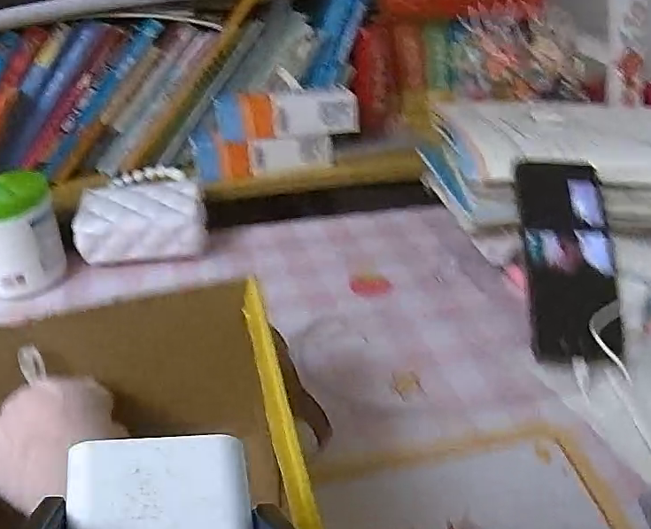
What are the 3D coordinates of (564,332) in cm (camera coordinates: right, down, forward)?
(17.9, 4.4, 46.8)

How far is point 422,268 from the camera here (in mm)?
611

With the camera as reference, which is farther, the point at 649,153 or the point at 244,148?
the point at 244,148

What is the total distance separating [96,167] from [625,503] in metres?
0.626

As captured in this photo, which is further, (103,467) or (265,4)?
(265,4)

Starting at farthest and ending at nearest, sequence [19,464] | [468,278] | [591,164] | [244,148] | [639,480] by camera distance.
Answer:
[244,148] > [468,278] > [591,164] > [639,480] > [19,464]

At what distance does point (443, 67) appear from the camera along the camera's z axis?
2.670 ft

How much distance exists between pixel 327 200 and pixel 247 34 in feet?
0.667

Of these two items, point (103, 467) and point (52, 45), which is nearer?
point (103, 467)

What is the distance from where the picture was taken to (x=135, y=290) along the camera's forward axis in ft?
1.919

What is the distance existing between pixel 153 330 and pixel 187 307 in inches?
0.93

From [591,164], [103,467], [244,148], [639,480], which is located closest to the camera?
[103,467]

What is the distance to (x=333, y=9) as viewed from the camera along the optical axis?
71.3 cm

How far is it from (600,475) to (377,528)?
6.09 inches

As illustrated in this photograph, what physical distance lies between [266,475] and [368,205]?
0.405 meters

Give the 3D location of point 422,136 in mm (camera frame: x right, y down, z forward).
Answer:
(120, -153, 781)

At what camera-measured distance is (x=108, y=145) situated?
716 millimetres

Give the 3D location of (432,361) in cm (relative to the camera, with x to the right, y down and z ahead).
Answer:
(8.2, 7.0, 49.2)

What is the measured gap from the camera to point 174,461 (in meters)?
0.129

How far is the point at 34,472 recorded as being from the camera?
300 millimetres

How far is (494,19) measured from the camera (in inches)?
28.53

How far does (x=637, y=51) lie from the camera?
0.694m

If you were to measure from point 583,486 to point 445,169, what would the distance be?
1.106ft
